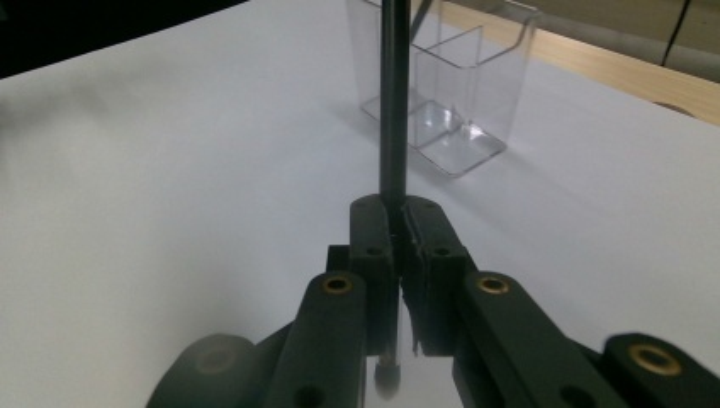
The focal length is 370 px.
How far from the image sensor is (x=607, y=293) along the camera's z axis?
19.8cm

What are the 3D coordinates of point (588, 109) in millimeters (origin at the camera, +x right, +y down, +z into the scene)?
(190, -77, 303)

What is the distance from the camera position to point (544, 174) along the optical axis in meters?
0.26

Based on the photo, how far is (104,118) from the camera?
37.7 centimetres

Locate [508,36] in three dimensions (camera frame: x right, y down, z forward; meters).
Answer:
(0.094, -0.105, 0.231)

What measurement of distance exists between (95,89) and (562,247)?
0.50 metres

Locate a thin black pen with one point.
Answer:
(391, 102)

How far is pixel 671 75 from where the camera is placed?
0.36 metres

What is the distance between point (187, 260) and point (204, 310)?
0.04 meters

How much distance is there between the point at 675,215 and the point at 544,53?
257mm

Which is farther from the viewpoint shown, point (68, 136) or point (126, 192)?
point (68, 136)

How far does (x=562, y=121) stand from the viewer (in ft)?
0.97

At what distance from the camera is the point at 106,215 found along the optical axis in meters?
0.28

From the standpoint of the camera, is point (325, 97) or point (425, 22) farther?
point (325, 97)

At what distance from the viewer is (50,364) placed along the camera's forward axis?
203mm

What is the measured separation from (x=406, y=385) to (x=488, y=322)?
0.14m

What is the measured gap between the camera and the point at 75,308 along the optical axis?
0.740ft

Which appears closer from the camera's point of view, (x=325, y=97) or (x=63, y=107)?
(x=325, y=97)
